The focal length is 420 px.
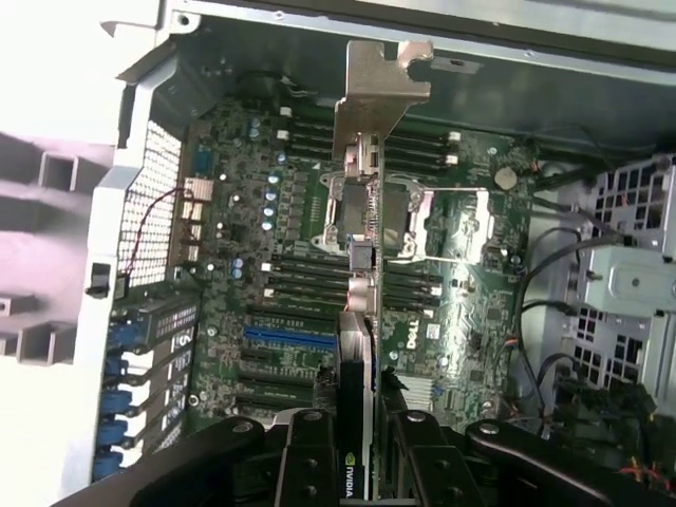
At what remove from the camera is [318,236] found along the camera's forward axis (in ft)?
1.221

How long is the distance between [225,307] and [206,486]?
295 mm

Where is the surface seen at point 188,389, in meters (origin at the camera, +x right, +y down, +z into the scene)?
(-0.133, 0.117, 0.371)

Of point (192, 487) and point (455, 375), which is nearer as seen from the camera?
point (192, 487)

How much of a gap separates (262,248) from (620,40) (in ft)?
0.945

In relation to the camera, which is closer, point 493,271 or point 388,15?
point 388,15

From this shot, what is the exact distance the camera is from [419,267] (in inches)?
14.70

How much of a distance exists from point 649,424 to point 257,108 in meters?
0.392

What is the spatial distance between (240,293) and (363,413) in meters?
0.261

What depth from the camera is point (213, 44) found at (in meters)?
0.263

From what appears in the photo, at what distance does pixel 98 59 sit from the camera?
0.385m

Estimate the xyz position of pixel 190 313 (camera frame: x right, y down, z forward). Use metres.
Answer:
(-0.123, 0.046, 0.349)

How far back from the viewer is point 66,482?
8.77 inches

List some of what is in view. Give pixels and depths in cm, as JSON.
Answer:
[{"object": "thin card", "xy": [357, 349], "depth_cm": 14.0}, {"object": "gpu", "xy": [374, 94], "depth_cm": 11.7}]

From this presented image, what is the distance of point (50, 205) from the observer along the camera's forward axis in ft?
1.255

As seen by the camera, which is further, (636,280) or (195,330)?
(195,330)

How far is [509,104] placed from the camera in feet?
1.006

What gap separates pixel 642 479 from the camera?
29.5 centimetres
